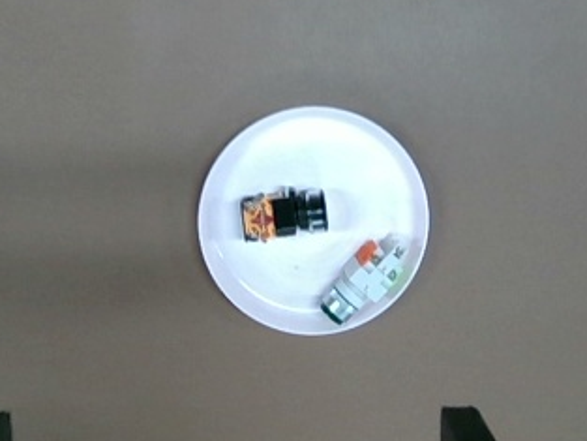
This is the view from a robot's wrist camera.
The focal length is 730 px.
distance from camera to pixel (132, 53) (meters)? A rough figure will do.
About 0.57 m
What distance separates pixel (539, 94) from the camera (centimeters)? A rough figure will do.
About 59 cm
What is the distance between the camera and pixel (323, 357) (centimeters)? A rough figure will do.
About 62 cm
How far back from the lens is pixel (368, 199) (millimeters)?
About 595 mm
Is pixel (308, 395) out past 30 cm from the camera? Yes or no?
Yes
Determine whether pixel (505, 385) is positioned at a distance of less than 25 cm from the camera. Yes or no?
No
